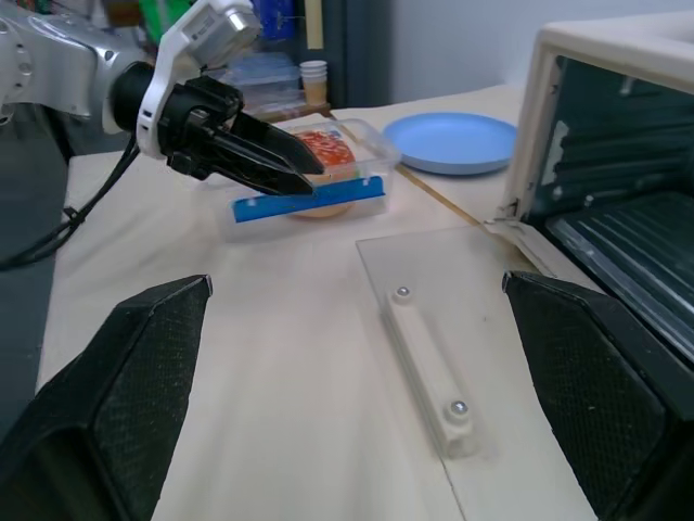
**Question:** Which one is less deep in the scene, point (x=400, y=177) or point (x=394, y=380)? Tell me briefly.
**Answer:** Of point (x=400, y=177) and point (x=394, y=380), nearest the camera position is point (x=394, y=380).

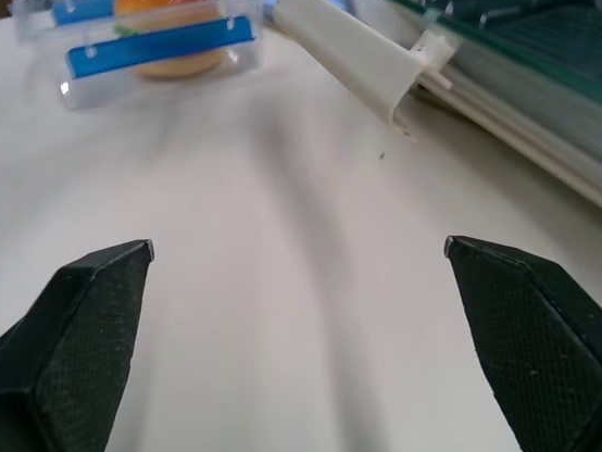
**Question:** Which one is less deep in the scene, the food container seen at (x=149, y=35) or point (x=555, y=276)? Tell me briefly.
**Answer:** Of the food container seen at (x=149, y=35) and point (x=555, y=276), nearest the camera position is point (x=555, y=276).

